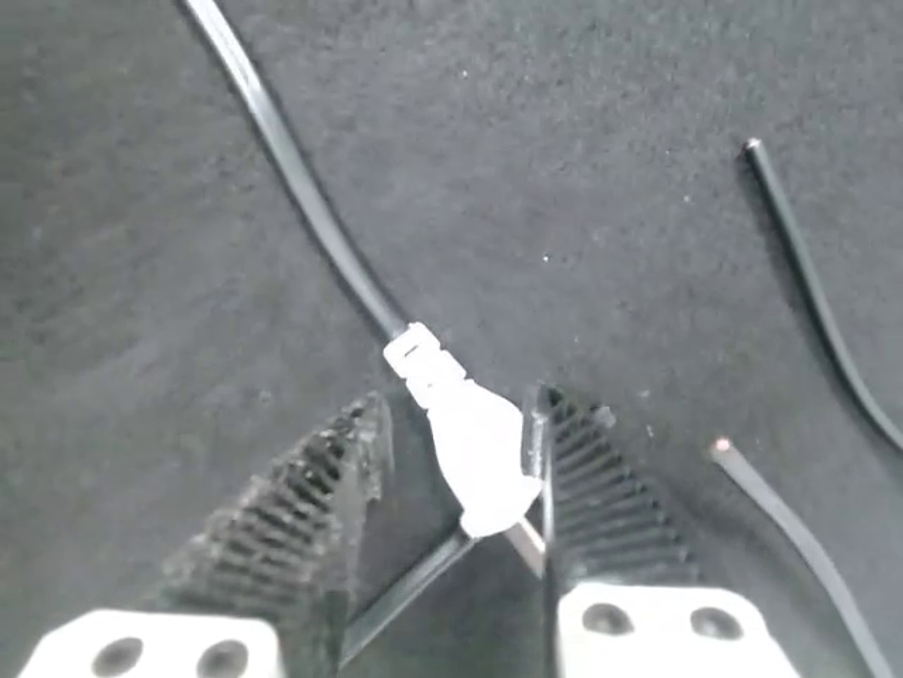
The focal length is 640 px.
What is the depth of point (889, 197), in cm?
13.8
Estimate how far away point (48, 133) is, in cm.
10.7
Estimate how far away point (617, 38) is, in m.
0.123
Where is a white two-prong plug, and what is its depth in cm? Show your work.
Location: (474, 452)
Opposite edges: (428, 329), (515, 522)
Size in pixels = sqrt((515 - 428)**2 + (522 - 329)**2) = 212 px
True size ~ 4.1 cm
Depth = focal length * true size / size in pixels = 640 * 4.1 / 212 = 12.4 cm
